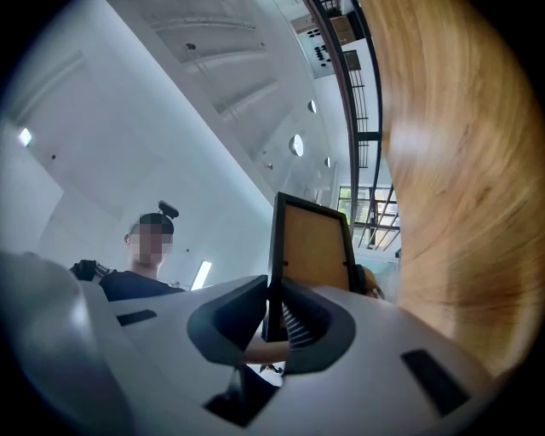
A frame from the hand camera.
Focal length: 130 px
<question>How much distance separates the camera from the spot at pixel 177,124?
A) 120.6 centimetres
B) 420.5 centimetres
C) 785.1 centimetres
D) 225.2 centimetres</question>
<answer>A</answer>
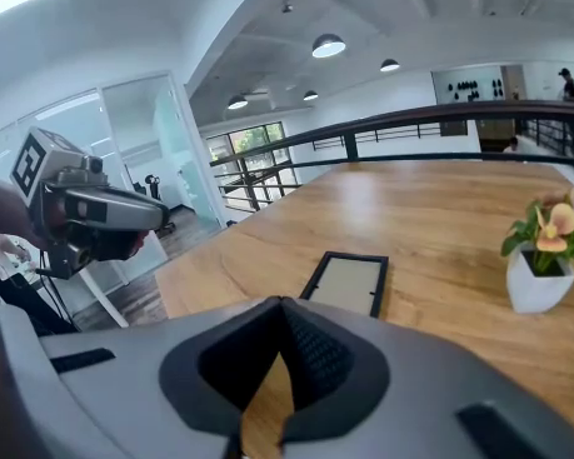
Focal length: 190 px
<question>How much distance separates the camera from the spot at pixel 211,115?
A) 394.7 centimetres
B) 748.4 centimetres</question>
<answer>A</answer>
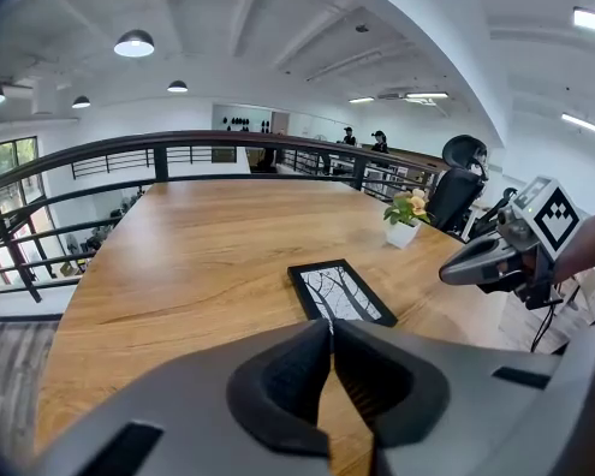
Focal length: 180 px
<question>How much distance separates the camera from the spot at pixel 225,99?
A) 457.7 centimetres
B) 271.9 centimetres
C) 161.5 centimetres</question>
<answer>A</answer>
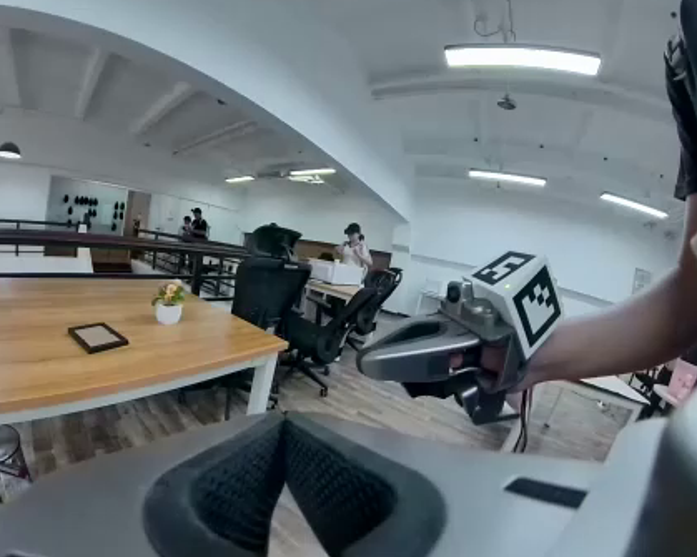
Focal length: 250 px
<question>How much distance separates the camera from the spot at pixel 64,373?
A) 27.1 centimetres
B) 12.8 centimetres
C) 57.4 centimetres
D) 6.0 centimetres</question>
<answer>A</answer>
